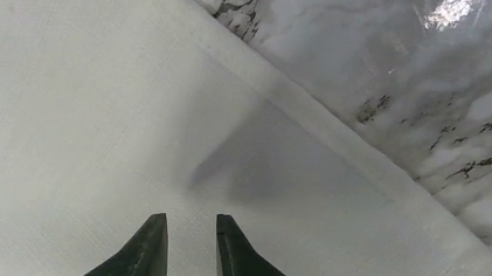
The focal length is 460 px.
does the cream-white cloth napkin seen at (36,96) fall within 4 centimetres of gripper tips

nope

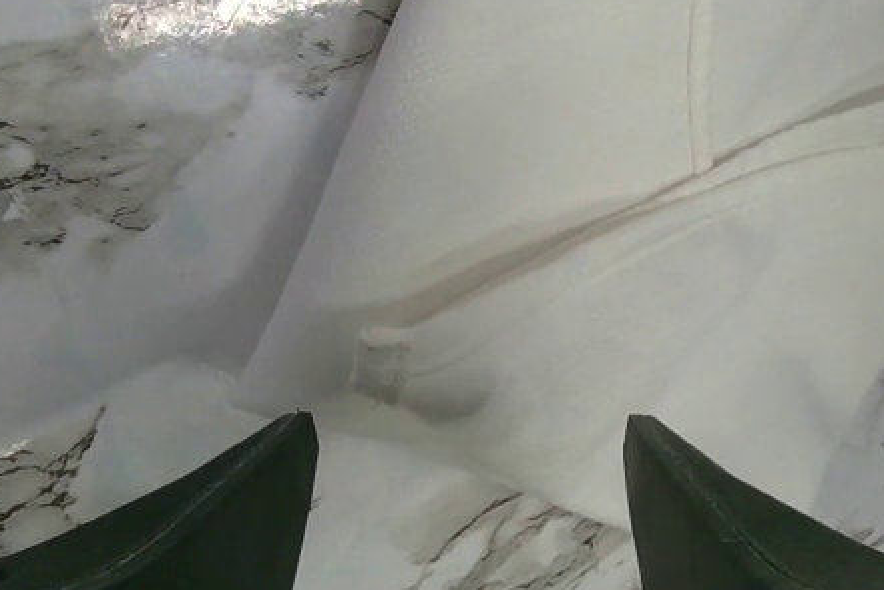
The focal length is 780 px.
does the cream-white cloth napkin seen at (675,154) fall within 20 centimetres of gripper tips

yep

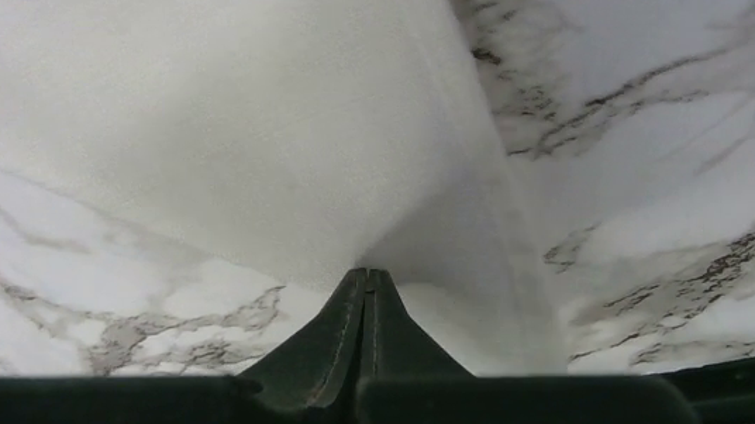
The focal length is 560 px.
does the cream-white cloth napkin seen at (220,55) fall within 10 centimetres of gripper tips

yep

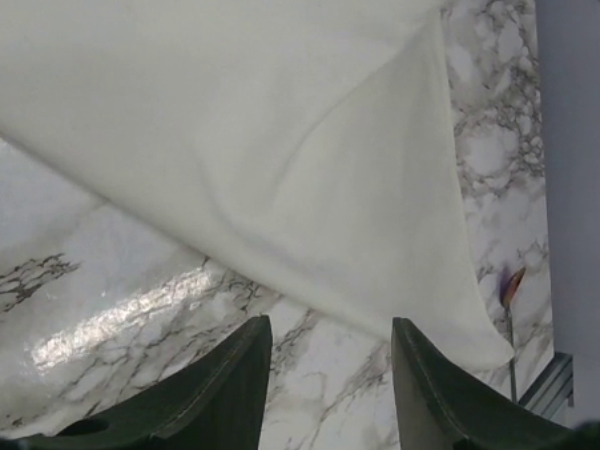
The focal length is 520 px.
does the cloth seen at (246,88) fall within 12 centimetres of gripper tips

nope

